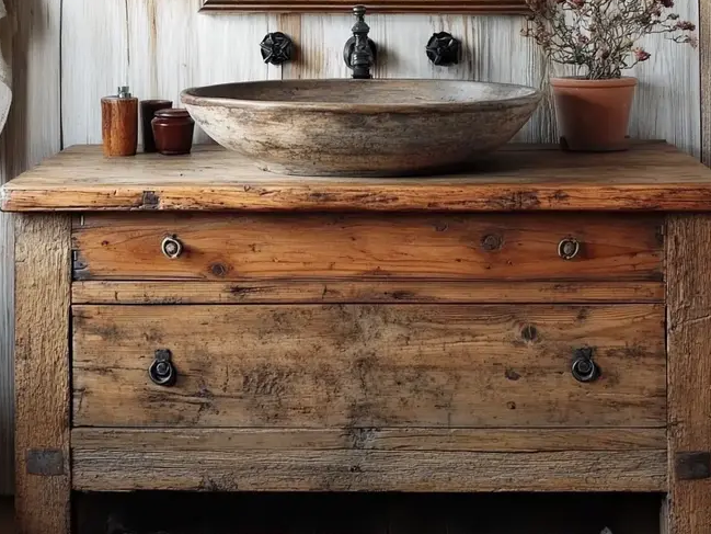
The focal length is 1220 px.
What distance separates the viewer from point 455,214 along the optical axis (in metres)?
1.96

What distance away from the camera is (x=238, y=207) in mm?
1929

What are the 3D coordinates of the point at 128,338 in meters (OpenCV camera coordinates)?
(-0.37, 0.12, 2.01)

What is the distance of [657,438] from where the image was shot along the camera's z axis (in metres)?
2.00

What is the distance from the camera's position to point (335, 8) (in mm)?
2376

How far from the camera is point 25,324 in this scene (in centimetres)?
201

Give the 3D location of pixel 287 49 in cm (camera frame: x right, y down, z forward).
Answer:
(-13, -42, 238)

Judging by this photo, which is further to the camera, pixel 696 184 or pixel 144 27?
pixel 144 27

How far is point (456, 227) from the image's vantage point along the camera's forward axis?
1962 mm

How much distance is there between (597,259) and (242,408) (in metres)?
0.63

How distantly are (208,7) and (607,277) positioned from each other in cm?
96

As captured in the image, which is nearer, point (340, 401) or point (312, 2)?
point (340, 401)

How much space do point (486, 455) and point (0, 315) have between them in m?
1.07

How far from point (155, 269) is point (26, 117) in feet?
2.04

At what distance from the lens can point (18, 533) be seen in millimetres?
2051

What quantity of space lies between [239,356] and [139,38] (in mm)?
754

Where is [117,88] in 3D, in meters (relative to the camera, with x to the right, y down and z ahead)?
(-0.47, -0.35, 2.40)

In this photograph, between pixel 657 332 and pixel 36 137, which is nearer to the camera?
pixel 657 332

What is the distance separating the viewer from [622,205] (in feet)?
6.28

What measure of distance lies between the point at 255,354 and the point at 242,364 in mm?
28

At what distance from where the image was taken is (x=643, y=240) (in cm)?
197
